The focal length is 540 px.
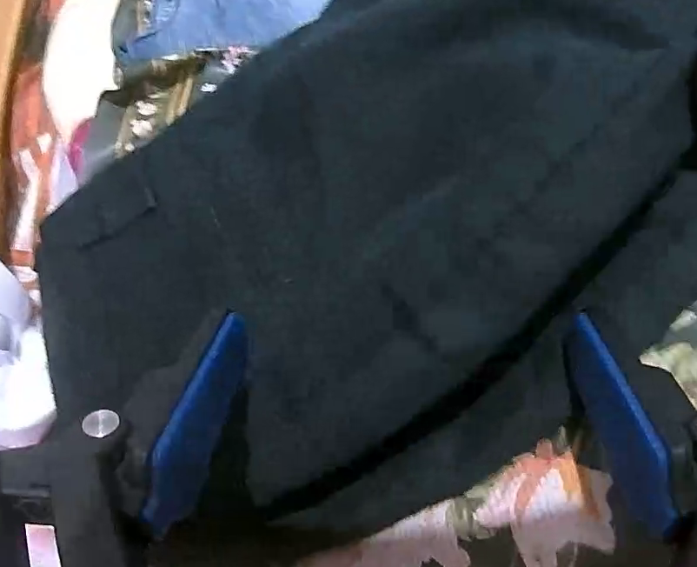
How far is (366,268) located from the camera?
0.525ft

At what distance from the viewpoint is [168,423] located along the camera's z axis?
0.273 ft

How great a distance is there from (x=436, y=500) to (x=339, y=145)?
0.422 ft

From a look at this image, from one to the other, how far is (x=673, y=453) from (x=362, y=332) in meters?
0.096

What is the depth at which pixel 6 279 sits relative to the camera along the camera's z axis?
0.315 meters

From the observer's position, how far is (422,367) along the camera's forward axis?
0.445 feet

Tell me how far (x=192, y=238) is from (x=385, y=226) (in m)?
0.090

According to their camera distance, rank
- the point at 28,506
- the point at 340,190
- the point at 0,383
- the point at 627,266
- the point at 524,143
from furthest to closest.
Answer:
the point at 0,383 > the point at 340,190 > the point at 524,143 > the point at 627,266 > the point at 28,506

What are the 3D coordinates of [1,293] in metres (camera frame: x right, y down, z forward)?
(-0.236, 0.019, 0.309)

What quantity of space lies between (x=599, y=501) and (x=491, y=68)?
0.463 feet

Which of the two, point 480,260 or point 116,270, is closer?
point 480,260

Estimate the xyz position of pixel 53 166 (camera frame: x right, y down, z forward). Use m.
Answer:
(-0.249, -0.085, 0.390)

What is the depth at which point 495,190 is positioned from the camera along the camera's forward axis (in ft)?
0.469

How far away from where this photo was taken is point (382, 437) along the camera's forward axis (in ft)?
0.448

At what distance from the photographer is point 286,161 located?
208mm

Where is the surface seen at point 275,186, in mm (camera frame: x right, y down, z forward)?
(-29, -37, 207)

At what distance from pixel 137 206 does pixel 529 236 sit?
17.8 centimetres

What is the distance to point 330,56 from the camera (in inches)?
8.04

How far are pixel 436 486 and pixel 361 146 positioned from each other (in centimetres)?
11.9

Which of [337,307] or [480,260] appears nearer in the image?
[480,260]

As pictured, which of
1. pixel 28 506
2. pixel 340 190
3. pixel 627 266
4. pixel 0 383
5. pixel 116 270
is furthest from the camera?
pixel 0 383

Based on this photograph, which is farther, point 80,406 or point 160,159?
point 160,159

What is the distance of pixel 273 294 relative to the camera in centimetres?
18.4
